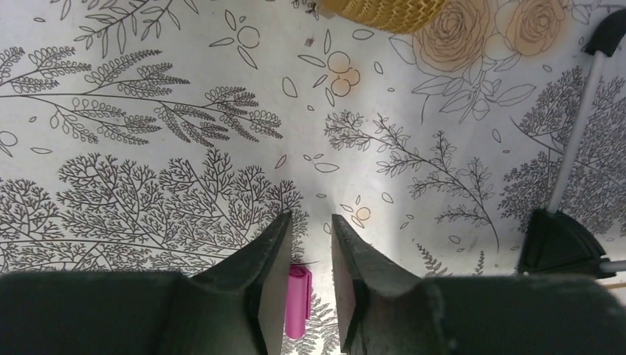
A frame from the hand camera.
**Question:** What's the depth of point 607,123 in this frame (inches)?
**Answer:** ~6.5 in

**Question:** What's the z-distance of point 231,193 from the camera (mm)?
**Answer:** ~141 mm

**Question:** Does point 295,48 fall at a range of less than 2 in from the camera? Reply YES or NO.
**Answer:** NO

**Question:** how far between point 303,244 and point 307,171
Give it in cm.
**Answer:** ~3.8 cm

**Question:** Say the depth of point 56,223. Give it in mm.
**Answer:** ~131 mm

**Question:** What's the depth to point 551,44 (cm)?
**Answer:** ~14.4 cm

